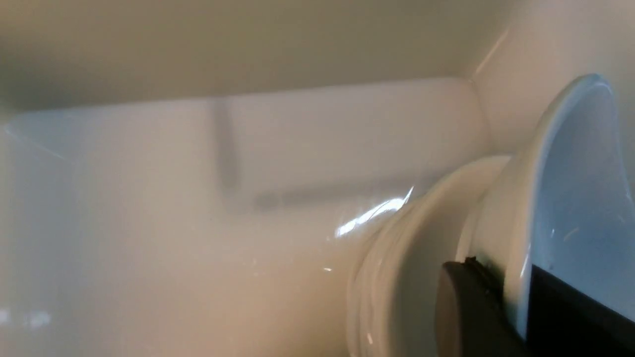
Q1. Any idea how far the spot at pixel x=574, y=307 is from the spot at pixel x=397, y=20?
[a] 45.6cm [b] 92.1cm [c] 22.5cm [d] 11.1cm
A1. [c]

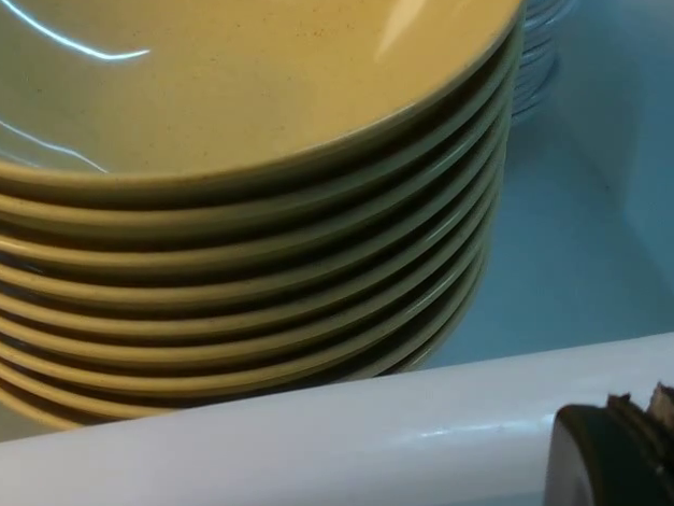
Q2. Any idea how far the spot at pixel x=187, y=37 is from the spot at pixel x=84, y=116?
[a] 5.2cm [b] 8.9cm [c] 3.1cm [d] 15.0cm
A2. [a]

